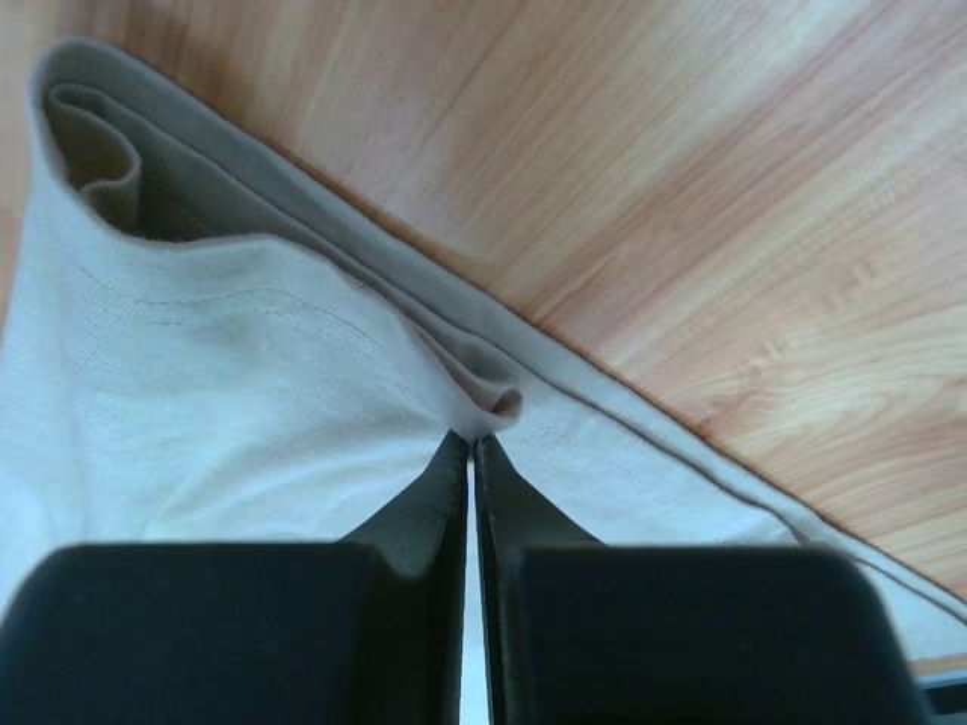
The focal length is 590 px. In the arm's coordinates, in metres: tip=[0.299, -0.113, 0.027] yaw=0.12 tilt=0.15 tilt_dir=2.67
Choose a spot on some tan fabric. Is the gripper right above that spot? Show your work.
Tan fabric: pixel (247, 370)
Where the gripper would land: (476, 416)
Gap right in the picture: about -0.059 m
Gap up in the picture: about 0.012 m
Picture right, in the arm's axes = (cos(yaw), sin(yaw)) = (cos(0.12), sin(0.12)) = (0.993, 0.120)
Picture up, in the arm's axes = (-sin(yaw), cos(yaw)) = (-0.120, 0.993)
Move = gap right * picture right + gap up * picture up = -0.059 * (0.993, 0.120) + 0.012 * (-0.120, 0.993) = (-0.060, 0.005) m
New position = tip + move = (0.299, -0.113) + (-0.060, 0.005) = (0.239, -0.108) m
Distance to move = sqrt((-0.060)^2 + 0.005^2) = 0.060 m
Lined up (within 0.02 m)? 0.060 >= 0.02, so no
